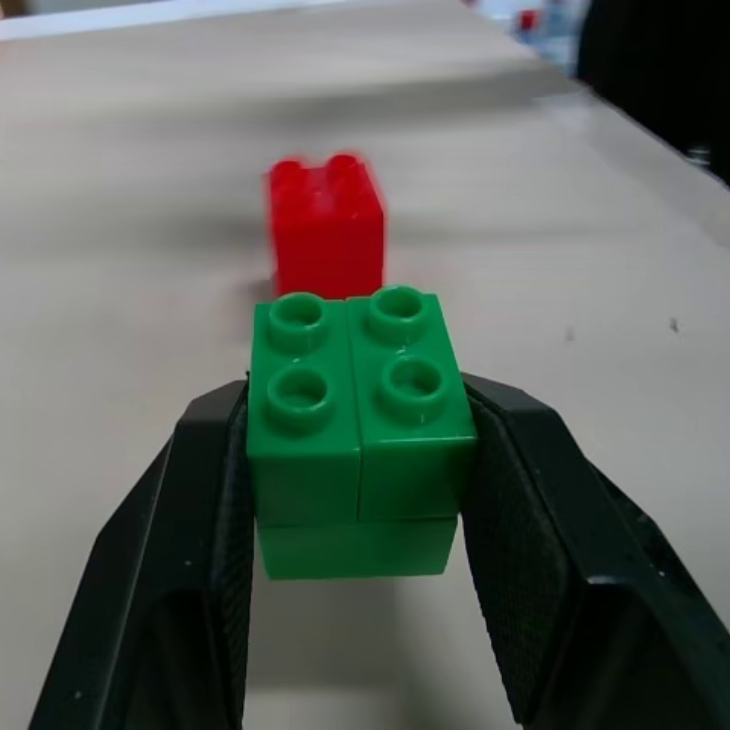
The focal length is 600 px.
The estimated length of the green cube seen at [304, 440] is 0.04 m.
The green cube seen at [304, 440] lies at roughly 0.08 m from the camera.
